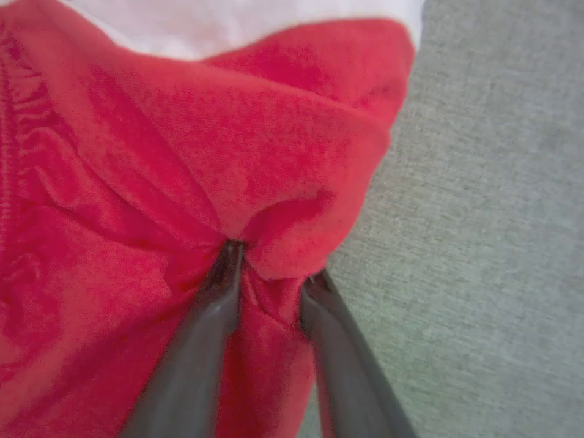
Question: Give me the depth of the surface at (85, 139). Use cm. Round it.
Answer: about 9 centimetres

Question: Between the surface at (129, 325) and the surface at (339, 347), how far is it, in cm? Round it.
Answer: about 7 centimetres

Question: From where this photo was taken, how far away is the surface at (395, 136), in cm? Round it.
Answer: about 10 centimetres

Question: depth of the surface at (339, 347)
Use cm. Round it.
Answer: about 7 centimetres

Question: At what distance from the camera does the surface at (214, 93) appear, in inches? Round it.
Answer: about 3 inches

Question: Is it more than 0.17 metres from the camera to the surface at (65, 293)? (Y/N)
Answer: N

